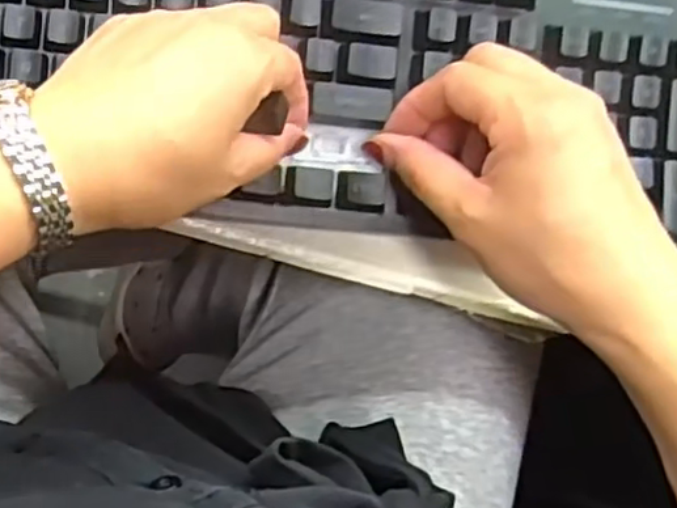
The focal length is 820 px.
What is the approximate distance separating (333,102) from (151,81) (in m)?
0.12

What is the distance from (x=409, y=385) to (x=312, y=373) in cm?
5.5

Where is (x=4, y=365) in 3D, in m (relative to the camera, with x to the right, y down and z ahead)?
(-0.197, 0.067, 0.460)

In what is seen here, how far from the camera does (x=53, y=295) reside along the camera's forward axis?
3.276 ft

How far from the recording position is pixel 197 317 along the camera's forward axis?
69.4 cm

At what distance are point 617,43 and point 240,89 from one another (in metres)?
0.20

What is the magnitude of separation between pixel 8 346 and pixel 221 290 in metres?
0.21

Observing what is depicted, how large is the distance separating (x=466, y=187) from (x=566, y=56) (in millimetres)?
95

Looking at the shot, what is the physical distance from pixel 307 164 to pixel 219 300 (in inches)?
11.73

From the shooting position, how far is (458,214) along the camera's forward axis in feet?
1.12

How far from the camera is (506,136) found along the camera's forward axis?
32.7cm

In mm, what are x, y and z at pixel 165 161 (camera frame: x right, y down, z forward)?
(-60, -32, 278)

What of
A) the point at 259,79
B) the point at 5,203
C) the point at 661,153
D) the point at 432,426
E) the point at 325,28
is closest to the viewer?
the point at 5,203

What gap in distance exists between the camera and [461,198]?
34.2cm

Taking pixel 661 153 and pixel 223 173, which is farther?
pixel 661 153

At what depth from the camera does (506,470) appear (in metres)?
0.48

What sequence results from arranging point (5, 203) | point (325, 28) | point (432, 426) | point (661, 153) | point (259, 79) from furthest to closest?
1. point (432, 426)
2. point (661, 153)
3. point (325, 28)
4. point (259, 79)
5. point (5, 203)

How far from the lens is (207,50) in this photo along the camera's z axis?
28.3 cm

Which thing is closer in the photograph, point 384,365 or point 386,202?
point 386,202

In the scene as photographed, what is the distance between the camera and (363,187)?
37.5cm

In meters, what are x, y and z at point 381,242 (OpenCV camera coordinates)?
(0.019, -0.005, 0.410)

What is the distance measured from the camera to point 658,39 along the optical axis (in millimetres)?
408

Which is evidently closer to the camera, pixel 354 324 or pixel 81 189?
pixel 81 189
